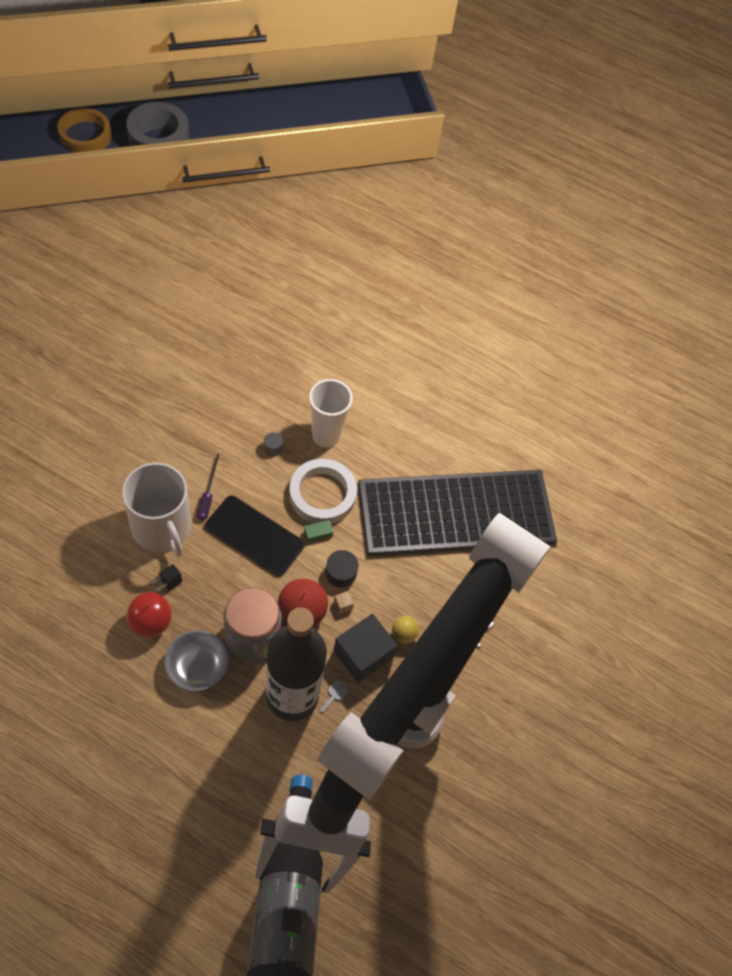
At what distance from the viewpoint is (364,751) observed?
1.056 m

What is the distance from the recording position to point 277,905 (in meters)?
1.213

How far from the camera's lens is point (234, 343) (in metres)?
1.759

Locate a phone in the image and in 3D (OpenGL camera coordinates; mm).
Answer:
[254,535], at (-170, -72, -1585)

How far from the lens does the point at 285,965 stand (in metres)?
1.161

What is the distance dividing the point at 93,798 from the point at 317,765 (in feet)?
0.996

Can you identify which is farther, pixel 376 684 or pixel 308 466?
pixel 308 466

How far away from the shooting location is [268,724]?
1.458 m

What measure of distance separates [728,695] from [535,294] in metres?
0.773

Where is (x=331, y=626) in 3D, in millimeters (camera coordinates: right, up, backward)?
(-52, -206, -1536)

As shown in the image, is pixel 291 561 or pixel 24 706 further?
pixel 291 561

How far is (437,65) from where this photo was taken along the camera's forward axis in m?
2.134

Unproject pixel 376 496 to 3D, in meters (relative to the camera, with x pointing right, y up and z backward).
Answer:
(0.017, -0.013, -1.627)

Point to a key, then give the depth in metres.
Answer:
(335,693), 1.486 metres

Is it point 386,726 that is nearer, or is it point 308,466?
point 386,726

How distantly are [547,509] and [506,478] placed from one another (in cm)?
8.1

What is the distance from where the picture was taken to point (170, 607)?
1485 mm

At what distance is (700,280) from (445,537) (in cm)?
75.0

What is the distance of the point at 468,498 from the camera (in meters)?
1.641
